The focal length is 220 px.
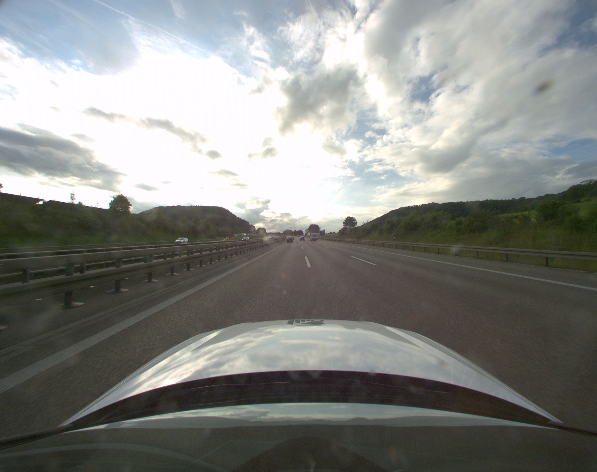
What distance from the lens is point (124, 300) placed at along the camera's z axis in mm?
5433

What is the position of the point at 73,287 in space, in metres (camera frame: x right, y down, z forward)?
(-4.80, 1.09, 4.68)

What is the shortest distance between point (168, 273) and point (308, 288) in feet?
19.5

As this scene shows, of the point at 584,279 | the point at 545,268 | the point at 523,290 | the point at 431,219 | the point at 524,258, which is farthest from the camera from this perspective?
the point at 431,219

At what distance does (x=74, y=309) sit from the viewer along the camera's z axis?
470 centimetres

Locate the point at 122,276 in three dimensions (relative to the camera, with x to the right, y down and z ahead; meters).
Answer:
(-4.75, 1.10, 5.90)

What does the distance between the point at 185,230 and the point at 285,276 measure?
80.6 meters

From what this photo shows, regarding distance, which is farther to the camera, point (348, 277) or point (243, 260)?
point (243, 260)

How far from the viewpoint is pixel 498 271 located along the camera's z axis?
28.7 ft

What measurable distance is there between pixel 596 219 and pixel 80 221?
190 ft

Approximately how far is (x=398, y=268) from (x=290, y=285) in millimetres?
5706

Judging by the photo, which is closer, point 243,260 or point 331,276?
point 331,276

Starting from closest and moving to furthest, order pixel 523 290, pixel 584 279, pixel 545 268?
pixel 523 290, pixel 584 279, pixel 545 268

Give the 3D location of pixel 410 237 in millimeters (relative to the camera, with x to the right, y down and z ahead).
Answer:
(15838, 483, 32922)

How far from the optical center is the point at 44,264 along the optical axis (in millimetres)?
4282

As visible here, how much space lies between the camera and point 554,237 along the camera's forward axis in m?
14.6

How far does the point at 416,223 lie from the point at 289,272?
101ft

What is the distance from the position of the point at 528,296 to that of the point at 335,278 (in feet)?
16.2

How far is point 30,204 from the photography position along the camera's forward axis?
32415 millimetres

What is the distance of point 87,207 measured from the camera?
45.9 m

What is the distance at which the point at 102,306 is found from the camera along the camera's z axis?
16.2 feet

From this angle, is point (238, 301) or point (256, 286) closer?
point (238, 301)

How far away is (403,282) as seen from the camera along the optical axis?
701cm
